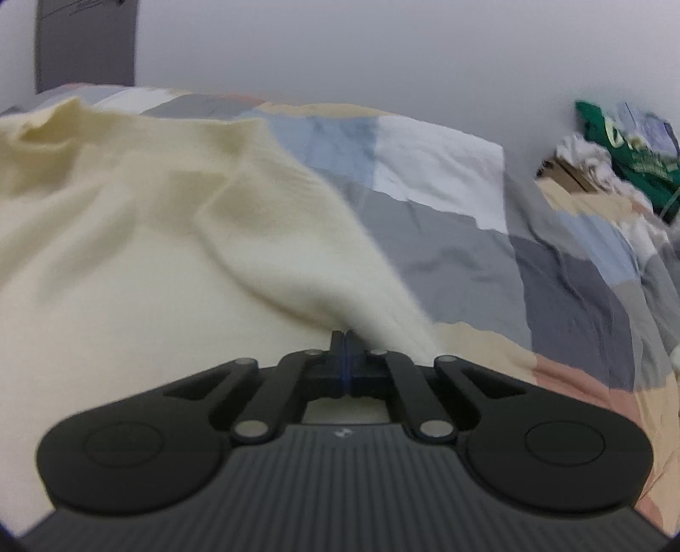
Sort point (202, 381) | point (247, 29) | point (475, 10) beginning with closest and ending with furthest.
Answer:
point (202, 381)
point (475, 10)
point (247, 29)

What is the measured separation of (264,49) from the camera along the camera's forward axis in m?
0.809

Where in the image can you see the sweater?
(148, 221)

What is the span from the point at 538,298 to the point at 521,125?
81.5cm

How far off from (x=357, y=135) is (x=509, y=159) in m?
0.217

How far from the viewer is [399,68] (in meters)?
0.797

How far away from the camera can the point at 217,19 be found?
748mm

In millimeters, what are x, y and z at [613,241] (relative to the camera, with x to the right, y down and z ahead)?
(429, -38, 366)

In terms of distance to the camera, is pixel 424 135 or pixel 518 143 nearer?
pixel 424 135

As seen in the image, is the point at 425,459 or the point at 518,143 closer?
the point at 425,459

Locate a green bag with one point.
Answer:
[628, 153]

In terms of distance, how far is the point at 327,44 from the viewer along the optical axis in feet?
2.568

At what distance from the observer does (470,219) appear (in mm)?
341

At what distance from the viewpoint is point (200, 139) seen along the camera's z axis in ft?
0.714

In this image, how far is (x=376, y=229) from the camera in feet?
1.000

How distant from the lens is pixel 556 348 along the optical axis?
0.235m

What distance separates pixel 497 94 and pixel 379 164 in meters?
0.688

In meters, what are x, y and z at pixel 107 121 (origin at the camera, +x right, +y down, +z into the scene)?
(-0.211, -0.129, 0.205)

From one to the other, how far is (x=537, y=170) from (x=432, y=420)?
3.588 ft
